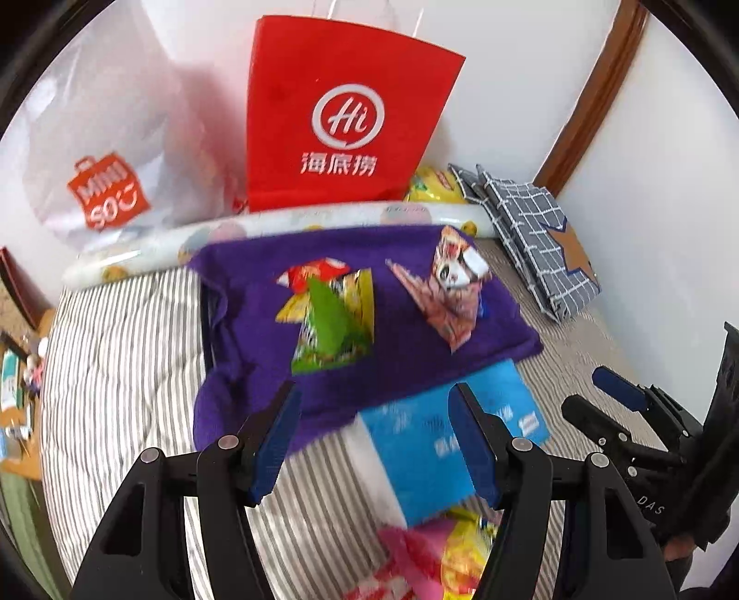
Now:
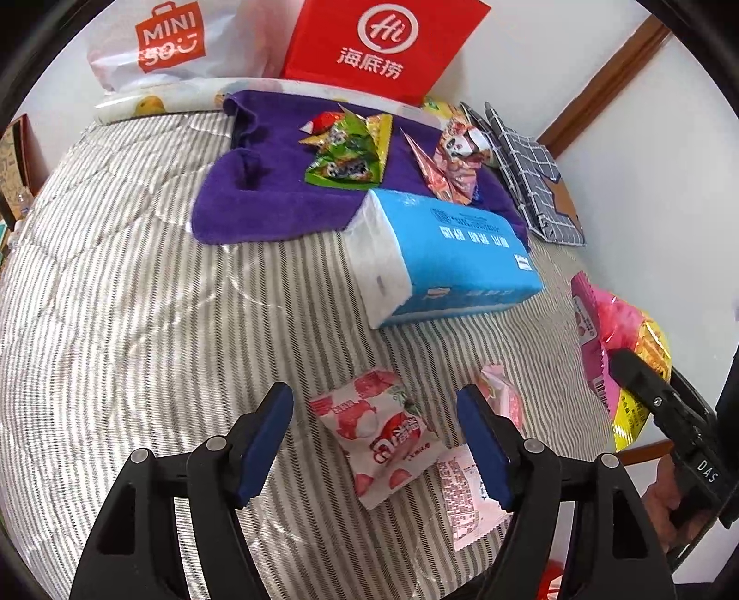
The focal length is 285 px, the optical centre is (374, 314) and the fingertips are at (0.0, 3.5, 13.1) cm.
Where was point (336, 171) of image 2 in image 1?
[323, 360]
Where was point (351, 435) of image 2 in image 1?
out of view
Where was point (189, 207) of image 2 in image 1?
[190, 425]
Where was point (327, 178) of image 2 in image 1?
[315, 365]
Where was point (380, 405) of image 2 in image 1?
[396, 587]
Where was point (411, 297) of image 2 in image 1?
[408, 530]
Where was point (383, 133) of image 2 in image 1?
[364, 293]
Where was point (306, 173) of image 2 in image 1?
[292, 365]
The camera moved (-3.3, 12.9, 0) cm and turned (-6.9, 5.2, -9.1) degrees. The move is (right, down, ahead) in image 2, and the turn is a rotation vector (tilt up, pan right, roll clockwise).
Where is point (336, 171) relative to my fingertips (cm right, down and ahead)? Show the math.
Match in image 1: (323, 360)
Lens distortion: too large to triangulate
Depth by eye ≈ 22.4 cm
Right of the camera ≈ -3.3 cm
Down from the camera ≈ -12.5 cm
From the fingertips = (right, down, depth) − fingertips = (-3.3, -12.5, 22.4) − (0.0, 3.5, 13.1) = (-3.3, -16.0, 9.3) cm
If I closed now, would that point be between the fingertips? no
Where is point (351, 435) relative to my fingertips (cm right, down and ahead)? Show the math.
Match in image 1: out of view, so can't triangulate
Depth by eye ≈ 14.2 cm
Right of the camera ≈ -1.3 cm
Down from the camera ≈ 6.5 cm
From the fingertips = (right, down, depth) − fingertips = (-1.3, 6.5, 14.2) − (0.0, 3.5, 13.1) = (-1.3, 3.0, 1.1) cm
If I closed now, would that point be between the fingertips? no
